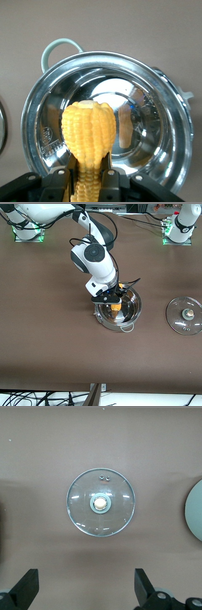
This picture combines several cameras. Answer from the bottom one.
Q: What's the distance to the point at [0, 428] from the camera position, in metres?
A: About 0.556 m
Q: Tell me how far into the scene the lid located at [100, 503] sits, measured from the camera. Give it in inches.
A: About 20.9 in
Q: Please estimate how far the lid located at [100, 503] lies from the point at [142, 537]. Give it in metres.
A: About 0.198 m
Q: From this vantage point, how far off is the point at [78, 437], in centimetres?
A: About 55.7 cm
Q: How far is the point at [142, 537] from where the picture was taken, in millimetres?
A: About 584 mm
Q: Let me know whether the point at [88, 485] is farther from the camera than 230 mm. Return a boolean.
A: True
